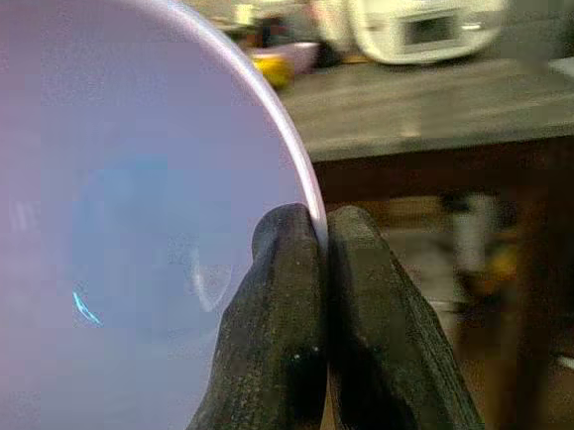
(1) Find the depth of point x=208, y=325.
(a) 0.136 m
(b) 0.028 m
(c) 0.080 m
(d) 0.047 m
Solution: (a) 0.136 m
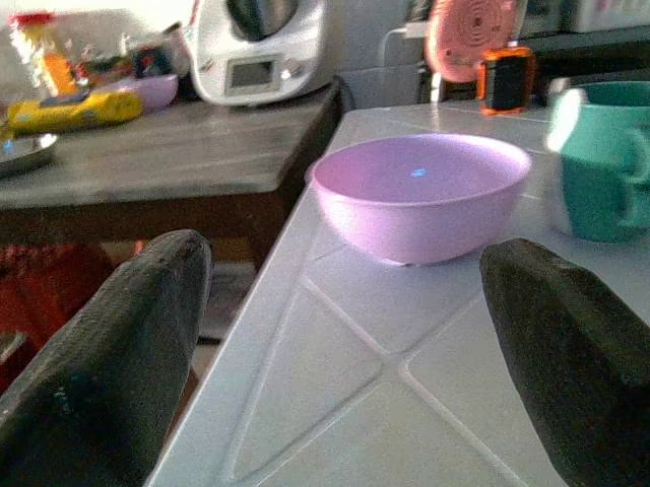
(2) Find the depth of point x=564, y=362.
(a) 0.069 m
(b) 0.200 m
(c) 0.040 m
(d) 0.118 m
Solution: (a) 0.069 m
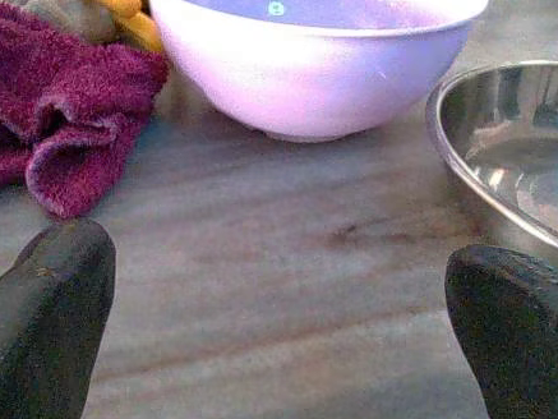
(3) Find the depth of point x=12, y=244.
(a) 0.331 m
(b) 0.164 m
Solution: (b) 0.164 m
